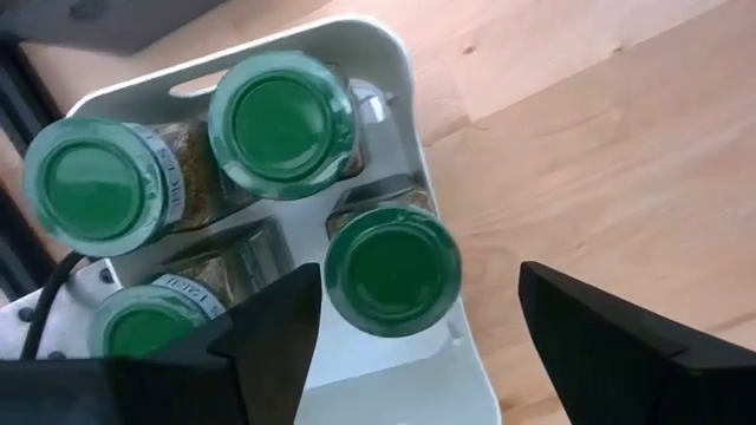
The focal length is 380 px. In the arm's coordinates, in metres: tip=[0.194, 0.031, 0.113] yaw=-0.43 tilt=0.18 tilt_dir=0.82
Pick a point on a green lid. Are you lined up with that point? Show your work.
Green lid: at (392, 259)
Going straight down, the gripper lands at: (416, 283)
Gap right in the picture ≈ -0.007 m
Gap up in the picture ≈ 0.008 m
Picture right, in the arm's axes = (cos(yaw), sin(yaw)) = (cos(-0.43), sin(-0.43)) = (0.909, -0.417)
Picture up, in the arm's axes = (-sin(yaw), cos(yaw)) = (0.417, 0.909)
Move = gap right × picture right + gap up × picture up = -0.007 × (0.909, -0.417) + 0.008 × (0.417, 0.909) = (-0.003, 0.010) m
Goal = tip + move = (0.194, 0.031) + (-0.003, 0.010) = (0.191, 0.041) m
Distance to move = √((-0.003)² + 0.010²) = 0.010 m
Lined up (within 0.02 m)? 0.010 < 0.02, so yes
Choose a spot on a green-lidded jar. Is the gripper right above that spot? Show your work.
Green-lidded jar: at (285, 130)
Going straight down, the gripper lands at: (416, 283)
Gap right in the picture ≈ -0.037 m
Gap up in the picture ≈ 0.043 m
Picture right, in the arm's axes = (cos(yaw), sin(yaw)) = (cos(-0.43), sin(-0.43)) = (0.909, -0.417)
Picture up, in the arm's axes = (-sin(yaw), cos(yaw)) = (0.417, 0.909)
Move = gap right × picture right + gap up × picture up = -0.037 × (0.909, -0.417) + 0.043 × (0.417, 0.909) = (-0.016, 0.055) m
Goal = tip + move = (0.194, 0.031) + (-0.016, 0.055) = (0.178, 0.086) m
Distance to move = √((-0.016)² + 0.055²) = 0.057 m
Lined up (within 0.02 m)? 0.057 ≥ 0.02, so no
